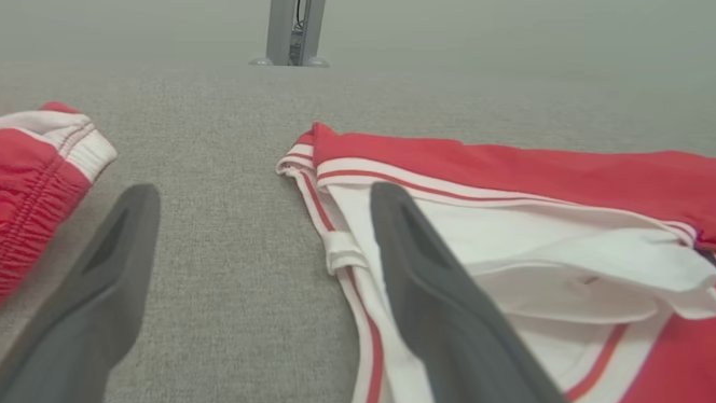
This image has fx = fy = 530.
estimated depth of the surface at <375, 156> ... 25.9 cm
nearest to cam (the surface at <145, 393>|the surface at <496, 216>) ... the surface at <145, 393>
the surface at <381, 140> vs the surface at <190, 221> farther ... the surface at <381, 140>
distance the surface at <145, 393> to the surface at <496, 216> ... 15.7 cm
the surface at <647, 317> depth from viewpoint ... 20.8 cm
range to the surface at <629, 179> ... 28.4 cm
